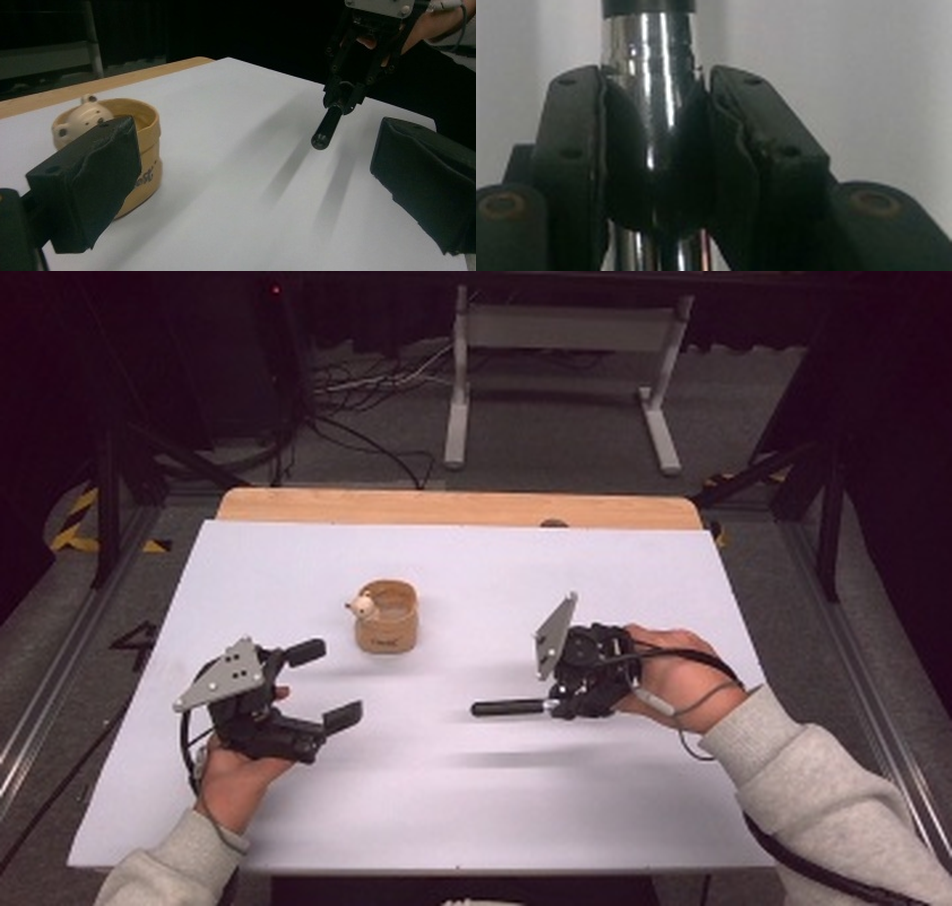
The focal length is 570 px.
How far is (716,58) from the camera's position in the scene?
6.88 inches

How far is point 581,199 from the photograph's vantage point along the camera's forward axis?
0.209ft

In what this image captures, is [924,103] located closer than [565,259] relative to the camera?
No

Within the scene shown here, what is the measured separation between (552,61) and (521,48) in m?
0.010

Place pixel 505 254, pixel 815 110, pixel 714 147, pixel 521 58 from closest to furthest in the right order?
1. pixel 505 254
2. pixel 714 147
3. pixel 521 58
4. pixel 815 110

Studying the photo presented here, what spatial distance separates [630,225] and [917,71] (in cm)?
13.5

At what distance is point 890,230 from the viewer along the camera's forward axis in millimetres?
69

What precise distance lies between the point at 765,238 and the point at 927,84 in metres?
0.138

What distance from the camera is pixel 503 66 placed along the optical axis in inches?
6.29

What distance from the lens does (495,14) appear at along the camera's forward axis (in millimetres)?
157

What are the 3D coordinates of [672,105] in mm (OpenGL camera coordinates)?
(-6, 4, -81)

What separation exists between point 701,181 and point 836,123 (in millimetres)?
111

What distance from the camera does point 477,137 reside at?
0.528 ft

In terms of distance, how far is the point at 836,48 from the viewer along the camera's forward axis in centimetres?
18.3

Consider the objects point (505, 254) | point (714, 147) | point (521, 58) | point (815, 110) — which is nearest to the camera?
point (505, 254)

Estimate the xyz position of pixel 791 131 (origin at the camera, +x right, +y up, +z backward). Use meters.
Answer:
(0.010, 0.001, -0.077)

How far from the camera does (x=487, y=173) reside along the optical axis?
0.163m

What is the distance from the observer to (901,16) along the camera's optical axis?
0.186 meters

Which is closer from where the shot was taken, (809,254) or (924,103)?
(809,254)

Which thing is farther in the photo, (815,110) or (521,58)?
(815,110)

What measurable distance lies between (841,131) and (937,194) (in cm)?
3.8

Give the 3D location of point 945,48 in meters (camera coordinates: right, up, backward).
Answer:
(0.071, 0.028, -0.191)

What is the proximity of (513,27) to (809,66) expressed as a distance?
0.300 feet
